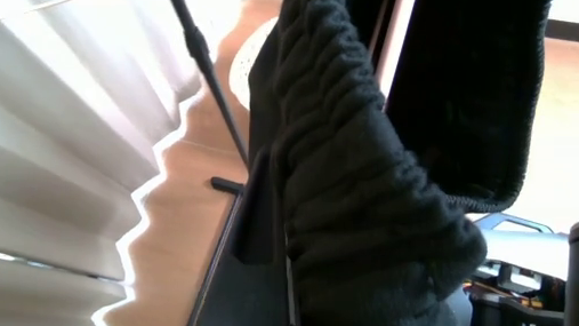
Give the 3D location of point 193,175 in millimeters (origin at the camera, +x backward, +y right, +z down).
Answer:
(-1444, -375, 48)

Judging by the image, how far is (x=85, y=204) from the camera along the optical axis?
3.432ft

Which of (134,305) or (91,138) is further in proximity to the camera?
(134,305)

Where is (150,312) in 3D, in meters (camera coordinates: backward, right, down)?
(-1.249, -0.478, 0.512)

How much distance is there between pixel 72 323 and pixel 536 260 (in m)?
1.334

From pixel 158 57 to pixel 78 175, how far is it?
50.1 cm

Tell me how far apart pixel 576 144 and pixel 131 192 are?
5.258ft

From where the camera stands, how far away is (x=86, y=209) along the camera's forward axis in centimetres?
106.8

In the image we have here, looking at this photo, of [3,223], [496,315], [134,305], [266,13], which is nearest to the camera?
[3,223]

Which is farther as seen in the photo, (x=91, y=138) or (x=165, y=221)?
(x=165, y=221)

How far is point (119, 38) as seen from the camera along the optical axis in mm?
1036

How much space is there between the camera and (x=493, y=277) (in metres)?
1.044

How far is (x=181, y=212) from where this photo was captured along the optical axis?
138.9 cm

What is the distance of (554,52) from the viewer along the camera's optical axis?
152.6cm

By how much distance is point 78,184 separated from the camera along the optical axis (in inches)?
38.90

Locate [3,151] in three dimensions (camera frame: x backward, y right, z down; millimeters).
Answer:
(-752, -596, -24)

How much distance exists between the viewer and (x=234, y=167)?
56.83 inches

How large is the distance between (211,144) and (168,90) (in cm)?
26.4

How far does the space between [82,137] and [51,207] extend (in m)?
0.203

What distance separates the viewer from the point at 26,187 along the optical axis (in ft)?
2.787

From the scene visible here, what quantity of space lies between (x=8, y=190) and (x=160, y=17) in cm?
70.7

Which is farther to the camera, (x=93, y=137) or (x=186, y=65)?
(x=186, y=65)

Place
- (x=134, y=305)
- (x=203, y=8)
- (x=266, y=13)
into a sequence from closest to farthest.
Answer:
(x=134, y=305), (x=203, y=8), (x=266, y=13)
